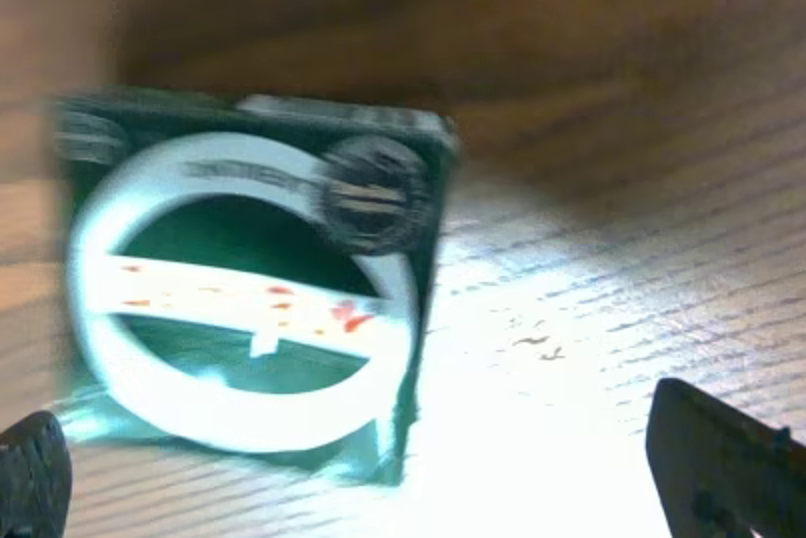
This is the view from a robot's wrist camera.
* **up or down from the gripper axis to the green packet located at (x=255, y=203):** up
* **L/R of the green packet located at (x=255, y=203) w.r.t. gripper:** left
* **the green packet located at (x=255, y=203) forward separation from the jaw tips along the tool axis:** 0.020 m
